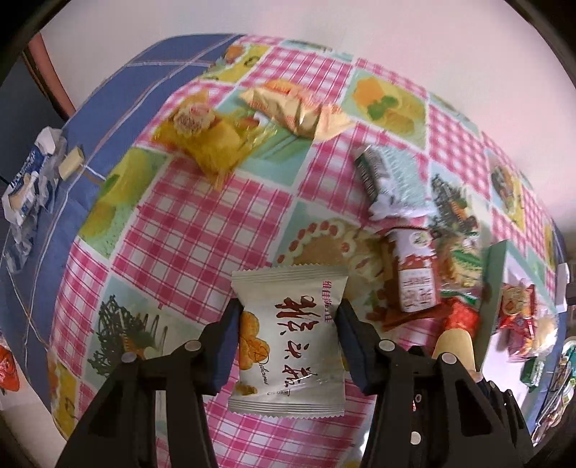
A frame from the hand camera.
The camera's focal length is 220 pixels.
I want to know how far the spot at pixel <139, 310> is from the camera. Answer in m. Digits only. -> 0.143
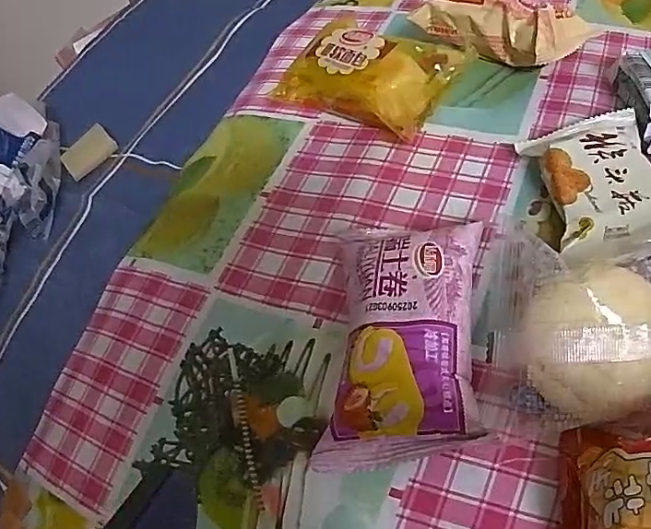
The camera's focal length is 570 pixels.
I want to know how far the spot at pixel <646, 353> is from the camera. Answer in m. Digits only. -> 0.165
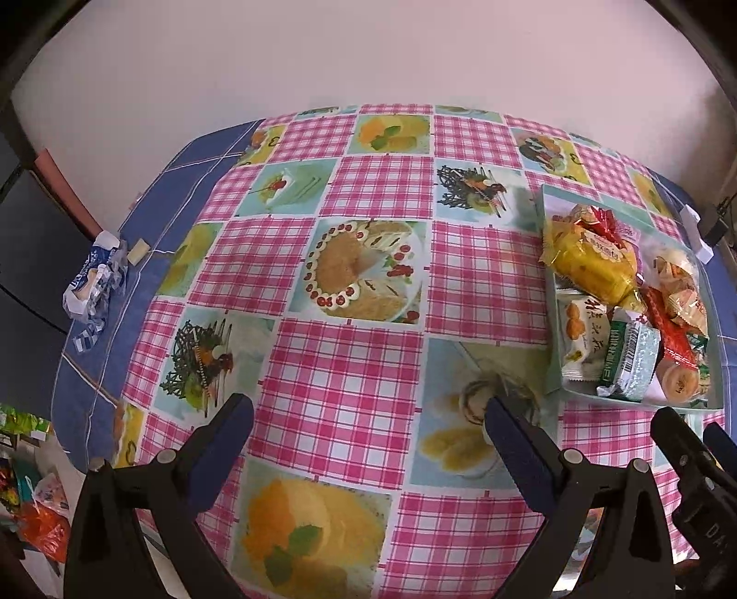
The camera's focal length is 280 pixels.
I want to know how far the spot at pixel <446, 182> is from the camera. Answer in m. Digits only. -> 0.298
